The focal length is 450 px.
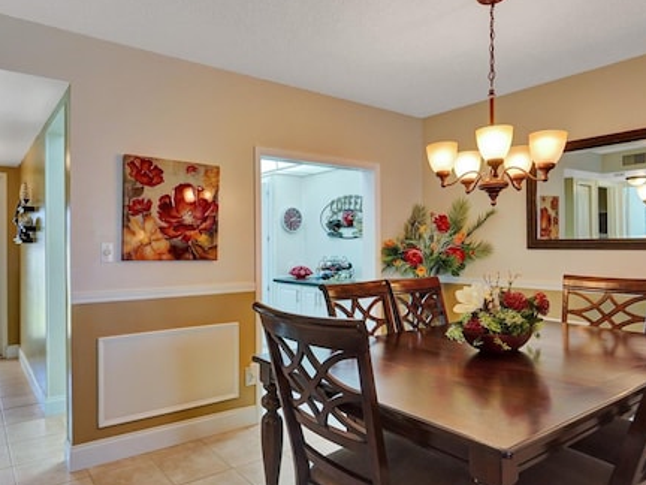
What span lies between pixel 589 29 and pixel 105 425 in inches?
142

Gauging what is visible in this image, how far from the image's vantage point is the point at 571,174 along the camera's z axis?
11.7 feet

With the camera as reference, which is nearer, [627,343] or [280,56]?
[627,343]

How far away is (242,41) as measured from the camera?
104 inches

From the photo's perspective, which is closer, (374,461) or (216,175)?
(374,461)

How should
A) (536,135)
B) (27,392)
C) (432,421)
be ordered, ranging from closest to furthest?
(432,421), (536,135), (27,392)

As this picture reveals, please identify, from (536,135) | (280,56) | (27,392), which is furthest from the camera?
(27,392)

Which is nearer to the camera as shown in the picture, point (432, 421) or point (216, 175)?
point (432, 421)

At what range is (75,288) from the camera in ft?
7.81

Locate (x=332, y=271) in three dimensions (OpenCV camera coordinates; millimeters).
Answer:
(84, 353, 5432)

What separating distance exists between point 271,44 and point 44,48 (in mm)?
1292

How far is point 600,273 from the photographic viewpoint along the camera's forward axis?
135 inches

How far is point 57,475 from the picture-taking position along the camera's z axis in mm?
2286

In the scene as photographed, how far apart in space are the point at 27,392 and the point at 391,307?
3.21m

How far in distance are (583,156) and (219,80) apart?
2.65 metres

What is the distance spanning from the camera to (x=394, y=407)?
4.48 ft

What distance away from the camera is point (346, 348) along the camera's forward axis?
1.26m

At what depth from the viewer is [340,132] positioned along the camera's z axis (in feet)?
12.3

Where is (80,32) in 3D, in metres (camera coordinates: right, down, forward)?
(-1.39, -1.20, 2.39)

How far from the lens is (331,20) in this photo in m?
2.47

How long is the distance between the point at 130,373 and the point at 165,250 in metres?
0.78

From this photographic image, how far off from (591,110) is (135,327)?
345 cm

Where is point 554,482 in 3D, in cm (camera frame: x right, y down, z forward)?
(74, 79, 158)
